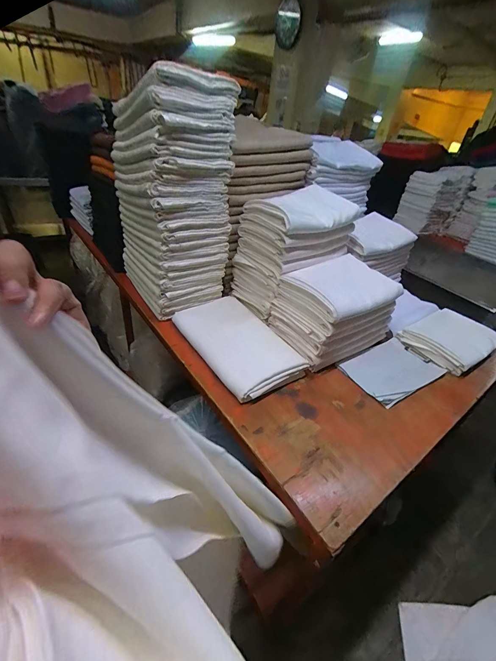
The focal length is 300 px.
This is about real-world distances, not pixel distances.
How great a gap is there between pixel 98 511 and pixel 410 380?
3.359ft

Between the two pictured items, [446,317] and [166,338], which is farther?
[446,317]

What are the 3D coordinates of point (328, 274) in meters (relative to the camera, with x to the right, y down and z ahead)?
(0.292, -0.204, 1.092)

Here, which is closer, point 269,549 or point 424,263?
point 269,549

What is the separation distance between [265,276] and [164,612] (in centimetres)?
97.1

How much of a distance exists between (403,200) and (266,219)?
2.01 metres

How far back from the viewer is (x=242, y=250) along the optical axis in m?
1.16

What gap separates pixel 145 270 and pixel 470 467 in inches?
71.41

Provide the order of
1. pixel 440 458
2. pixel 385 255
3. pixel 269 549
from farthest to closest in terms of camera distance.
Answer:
pixel 440 458 > pixel 385 255 > pixel 269 549

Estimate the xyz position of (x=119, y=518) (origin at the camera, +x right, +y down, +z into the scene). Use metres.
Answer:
(-0.084, 0.123, 0.196)

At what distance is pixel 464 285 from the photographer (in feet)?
7.67

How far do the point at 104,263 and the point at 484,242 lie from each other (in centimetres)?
266.7

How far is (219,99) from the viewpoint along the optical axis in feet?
2.80

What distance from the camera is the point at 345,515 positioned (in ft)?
2.06

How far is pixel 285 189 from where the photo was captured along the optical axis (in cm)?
120.4

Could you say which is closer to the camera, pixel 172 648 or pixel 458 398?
pixel 172 648

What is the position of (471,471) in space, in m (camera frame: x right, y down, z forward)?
(1.125, 0.711, 1.517)

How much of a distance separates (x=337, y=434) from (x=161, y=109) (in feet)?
3.24

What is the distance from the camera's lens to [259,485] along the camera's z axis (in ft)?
1.83

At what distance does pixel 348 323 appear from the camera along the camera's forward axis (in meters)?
0.94

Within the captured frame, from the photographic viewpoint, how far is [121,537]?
0.19m

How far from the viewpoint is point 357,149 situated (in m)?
1.33

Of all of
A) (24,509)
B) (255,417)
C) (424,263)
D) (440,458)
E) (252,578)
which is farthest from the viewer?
(424,263)
